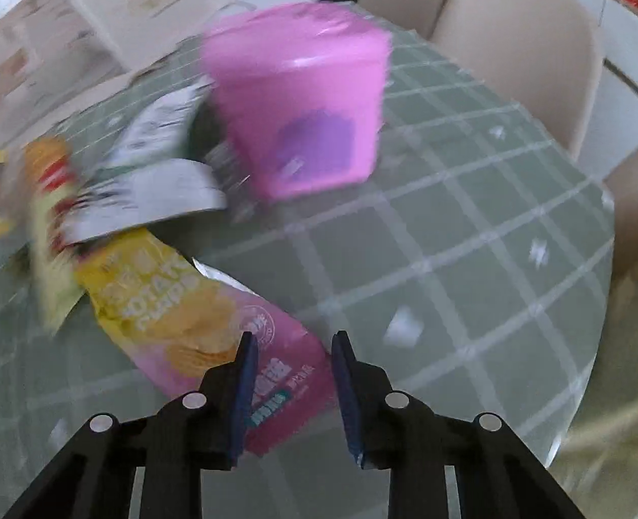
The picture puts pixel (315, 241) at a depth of 162 mm.
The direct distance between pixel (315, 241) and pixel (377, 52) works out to 97 mm.
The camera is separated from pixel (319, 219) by 168 mm.
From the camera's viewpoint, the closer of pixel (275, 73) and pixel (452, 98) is pixel (275, 73).
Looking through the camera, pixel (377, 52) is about 105 mm away.
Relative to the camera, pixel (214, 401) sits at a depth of 77 mm.
